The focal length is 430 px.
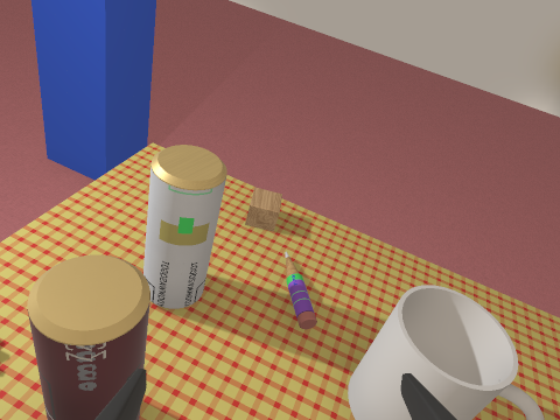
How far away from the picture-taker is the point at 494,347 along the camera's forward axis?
0.301 metres

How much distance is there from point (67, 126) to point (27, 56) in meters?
1.190

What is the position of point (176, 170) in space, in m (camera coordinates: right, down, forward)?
(-0.070, -0.026, 0.285)

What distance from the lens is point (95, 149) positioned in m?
1.647

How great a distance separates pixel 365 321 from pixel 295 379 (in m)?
0.099

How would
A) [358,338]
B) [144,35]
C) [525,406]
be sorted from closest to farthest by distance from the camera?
1. [525,406]
2. [358,338]
3. [144,35]

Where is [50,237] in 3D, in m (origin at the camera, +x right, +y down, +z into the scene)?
(-0.211, 0.025, 0.387)

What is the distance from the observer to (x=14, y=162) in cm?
170.4

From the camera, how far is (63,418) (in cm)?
21.8

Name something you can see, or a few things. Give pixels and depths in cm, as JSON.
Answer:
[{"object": "block", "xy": [264, 209], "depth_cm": 45.3}, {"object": "mug", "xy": [447, 345], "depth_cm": 33.7}, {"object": "can", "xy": [88, 333], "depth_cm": 18.0}, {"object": "marker", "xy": [299, 296], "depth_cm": 38.5}]

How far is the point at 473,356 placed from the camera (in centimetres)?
31.8

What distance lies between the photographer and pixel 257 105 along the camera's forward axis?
8.818 ft

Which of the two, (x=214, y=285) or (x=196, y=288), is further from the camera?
(x=214, y=285)

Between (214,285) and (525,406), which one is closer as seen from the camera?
(525,406)

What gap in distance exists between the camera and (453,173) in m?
2.605

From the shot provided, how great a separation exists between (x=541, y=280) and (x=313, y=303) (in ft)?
6.394

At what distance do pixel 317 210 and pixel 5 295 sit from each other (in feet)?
5.499

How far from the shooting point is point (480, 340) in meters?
0.312
